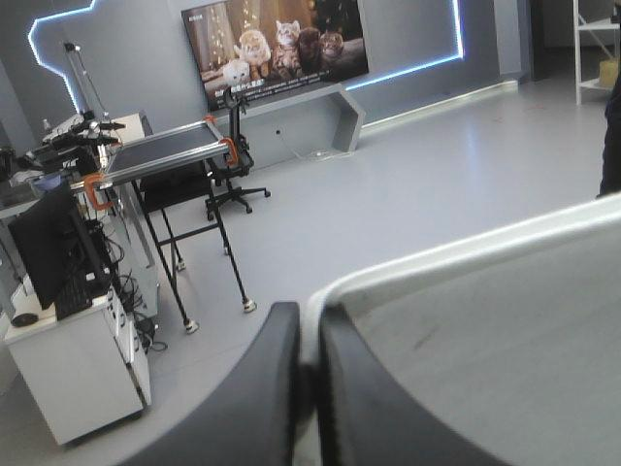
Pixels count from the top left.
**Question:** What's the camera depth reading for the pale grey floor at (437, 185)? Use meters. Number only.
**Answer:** 3.94

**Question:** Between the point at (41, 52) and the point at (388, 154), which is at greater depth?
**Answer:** point at (388, 154)

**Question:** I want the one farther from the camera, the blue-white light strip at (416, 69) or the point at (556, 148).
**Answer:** blue-white light strip at (416, 69)

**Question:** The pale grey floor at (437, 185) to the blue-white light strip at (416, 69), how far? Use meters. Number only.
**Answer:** 1.95

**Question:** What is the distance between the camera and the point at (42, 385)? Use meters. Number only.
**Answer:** 2.12

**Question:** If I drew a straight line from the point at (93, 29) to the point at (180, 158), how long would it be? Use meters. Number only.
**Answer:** 2.75

